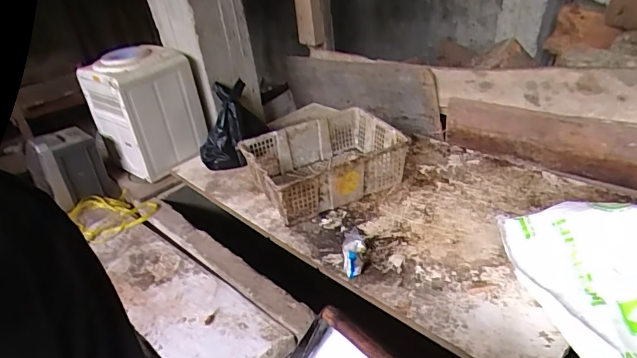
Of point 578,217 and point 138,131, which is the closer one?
point 578,217

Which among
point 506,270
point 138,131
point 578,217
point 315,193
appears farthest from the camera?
point 138,131

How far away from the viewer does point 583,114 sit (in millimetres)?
1401

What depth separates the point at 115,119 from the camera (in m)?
1.556

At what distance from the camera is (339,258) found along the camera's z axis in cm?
118.9

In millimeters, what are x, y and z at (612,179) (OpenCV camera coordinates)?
(876, 3, 1376)

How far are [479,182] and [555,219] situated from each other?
1.368ft

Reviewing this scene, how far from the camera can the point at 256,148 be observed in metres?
1.526

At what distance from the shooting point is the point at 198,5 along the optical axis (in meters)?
1.491

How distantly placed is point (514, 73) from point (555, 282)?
0.715m

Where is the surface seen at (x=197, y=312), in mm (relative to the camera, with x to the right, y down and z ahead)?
(-301, 331, 1145)

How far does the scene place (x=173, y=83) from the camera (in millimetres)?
1533

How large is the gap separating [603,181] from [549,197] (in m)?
0.206

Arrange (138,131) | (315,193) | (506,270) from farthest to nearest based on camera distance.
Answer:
(138,131), (315,193), (506,270)

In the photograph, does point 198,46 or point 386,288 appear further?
point 198,46

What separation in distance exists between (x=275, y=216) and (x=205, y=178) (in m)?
0.336

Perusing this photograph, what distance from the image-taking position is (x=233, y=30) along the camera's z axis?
1.560 metres

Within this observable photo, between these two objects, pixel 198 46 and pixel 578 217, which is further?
pixel 198 46

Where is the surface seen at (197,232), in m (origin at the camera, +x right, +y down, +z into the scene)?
(-0.366, 0.160, 1.399)

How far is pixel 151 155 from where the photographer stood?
155.7 centimetres

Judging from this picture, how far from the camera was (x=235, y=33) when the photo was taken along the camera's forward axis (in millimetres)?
1567

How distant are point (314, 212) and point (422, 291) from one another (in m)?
0.392

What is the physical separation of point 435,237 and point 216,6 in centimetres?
100.7
